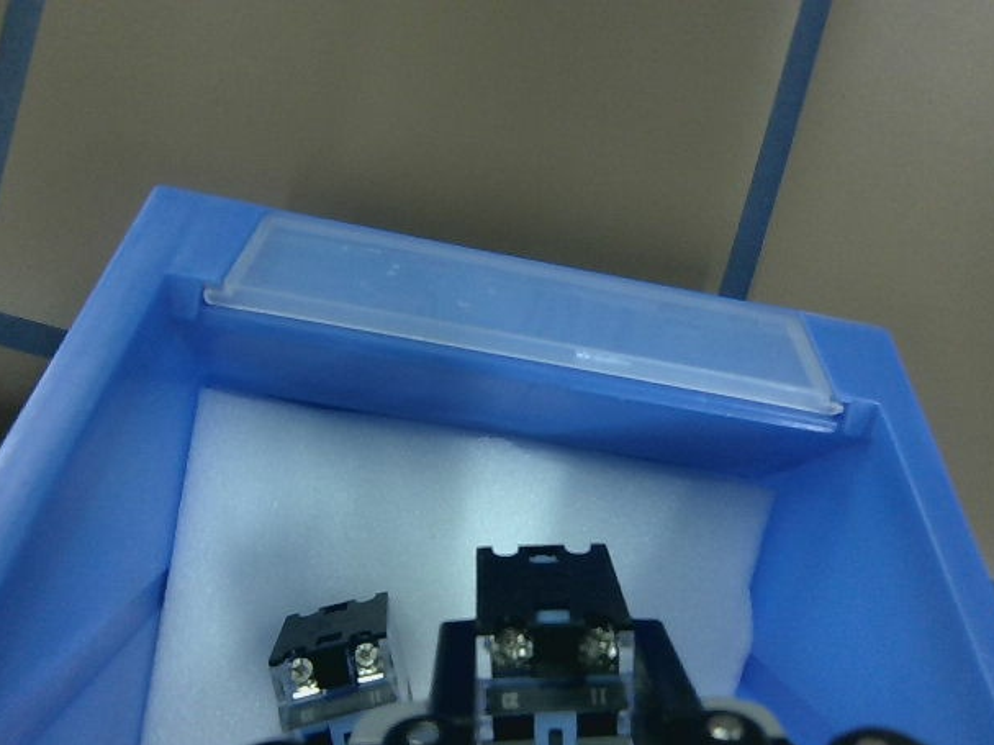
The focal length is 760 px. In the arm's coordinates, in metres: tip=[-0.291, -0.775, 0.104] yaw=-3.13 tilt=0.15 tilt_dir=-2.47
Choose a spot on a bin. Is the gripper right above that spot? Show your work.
Bin: at (234, 295)
Where the gripper would land: (500, 568)
Gap right in the image: about -0.069 m
Gap up in the image: about 0.082 m
Image right, in the arm's axes = (cos(yaw), sin(yaw)) = (cos(-3.13), sin(-3.13)) = (-1.000, -0.012)
Image up, in the arm's axes = (-sin(yaw), cos(yaw)) = (0.012, -1.000)
Move = gap right * image right + gap up * image up = -0.069 * (-1.000, -0.012) + 0.082 * (0.012, -1.000) = (0.070, -0.081) m
Target = tip + move = (-0.291, -0.775) + (0.070, -0.081) = (-0.221, -0.856) m
Length of the move = sqrt(0.070^2 + (-0.081)^2) = 0.107 m
Lined up (within 0.02 m)? 0.107 >= 0.02, so no
